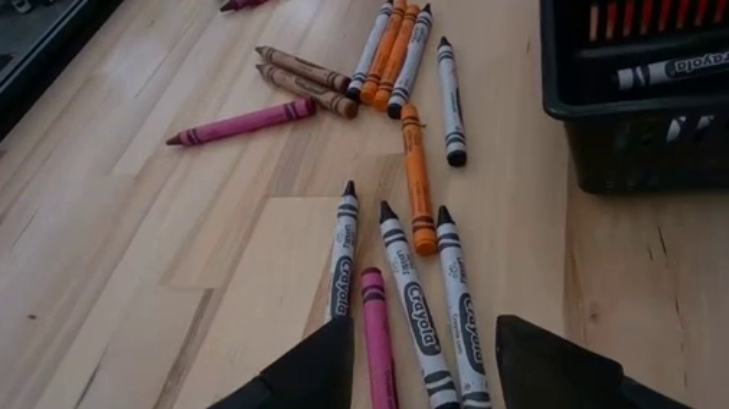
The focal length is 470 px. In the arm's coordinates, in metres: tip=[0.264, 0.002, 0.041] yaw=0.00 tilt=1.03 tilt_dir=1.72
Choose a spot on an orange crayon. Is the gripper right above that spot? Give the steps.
Orange crayon: pixel (418, 177)
Where the gripper would land: (458, 405)
Gap right in the image ~ -0.007 m
Gap up in the image ~ 0.096 m
Image right, in the arm's axes = (cos(yaw), sin(yaw)) = (cos(0.00), sin(0.00)) = (1.000, 0.000)
Image up, in the arm's axes = (-sin(yaw), cos(yaw)) = (0.000, 1.000)
Move = gap right * image right + gap up * image up = -0.007 * (1.000, 0.000) + 0.096 * (0.000, 1.000) = (-0.007, 0.096) m
Goal = tip + move = (0.264, 0.002) + (-0.007, 0.096) = (0.257, 0.098) m
Length of the move = sqrt((-0.007)**2 + 0.096**2) = 0.096 m
Lined up (within 0.02 m)? 0.096 >= 0.02, so no
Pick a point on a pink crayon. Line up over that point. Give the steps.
Pink crayon: pixel (296, 110)
Where the gripper would land: (458, 405)
Gap right in the image ~ -0.071 m
Gap up in the image ~ 0.164 m
Image right, in the arm's axes = (cos(yaw), sin(yaw)) = (cos(0.00), sin(0.00)) = (1.000, 0.000)
Image up, in the arm's axes = (-sin(yaw), cos(yaw)) = (0.000, 1.000)
Move = gap right * image right + gap up * image up = -0.071 * (1.000, 0.000) + 0.164 * (0.000, 1.000) = (-0.071, 0.164) m
Goal = tip + move = (0.264, 0.002) + (-0.071, 0.164) = (0.193, 0.166) m
Length of the move = sqrt((-0.071)**2 + 0.164**2) = 0.179 m
Lined up before the move (within 0.02 m)? 0.179 >= 0.02, so no
